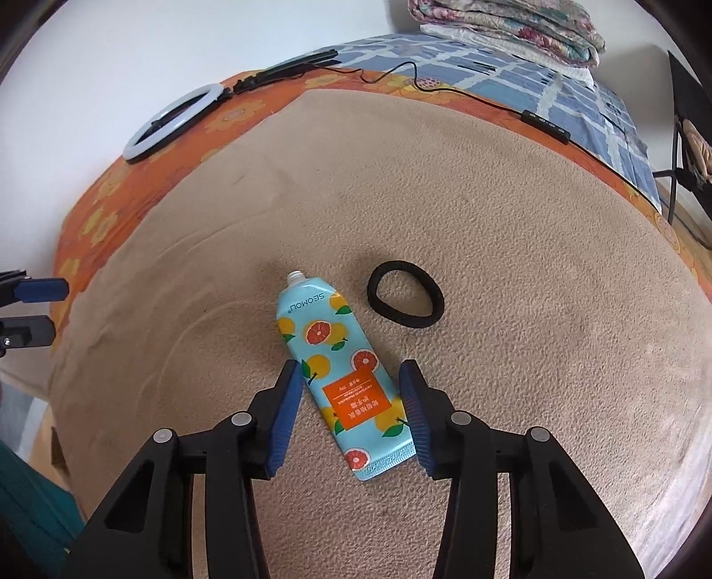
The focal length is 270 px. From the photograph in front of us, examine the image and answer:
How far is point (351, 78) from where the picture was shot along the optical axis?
32.4 centimetres

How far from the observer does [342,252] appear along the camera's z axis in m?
0.156

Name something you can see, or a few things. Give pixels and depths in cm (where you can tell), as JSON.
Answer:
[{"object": "capless light-blue hand-cream tube", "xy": [339, 373], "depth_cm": 11.9}, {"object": "black hair tie", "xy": [405, 295]}, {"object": "beige blanket", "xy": [511, 249], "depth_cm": 14.3}]

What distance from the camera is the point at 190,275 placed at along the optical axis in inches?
6.51

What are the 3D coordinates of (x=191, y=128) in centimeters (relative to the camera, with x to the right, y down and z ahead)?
(-26.7, -28.0, 33.9)

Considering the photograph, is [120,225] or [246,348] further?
[120,225]

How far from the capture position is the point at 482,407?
0.356 ft

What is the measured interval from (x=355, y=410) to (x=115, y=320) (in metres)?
0.201

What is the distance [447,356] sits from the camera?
122 millimetres

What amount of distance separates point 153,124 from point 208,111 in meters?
0.176

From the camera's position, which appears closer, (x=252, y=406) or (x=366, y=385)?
(x=252, y=406)

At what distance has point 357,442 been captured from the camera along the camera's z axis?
10.5 cm

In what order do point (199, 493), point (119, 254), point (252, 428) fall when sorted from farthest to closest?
point (119, 254) > point (199, 493) > point (252, 428)

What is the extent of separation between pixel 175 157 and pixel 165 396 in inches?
13.17

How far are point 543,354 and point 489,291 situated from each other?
0.150 feet

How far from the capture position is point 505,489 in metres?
0.088

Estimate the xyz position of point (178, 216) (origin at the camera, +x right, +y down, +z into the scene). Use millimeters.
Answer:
(-153, -71, 202)

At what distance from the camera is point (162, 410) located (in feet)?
0.407
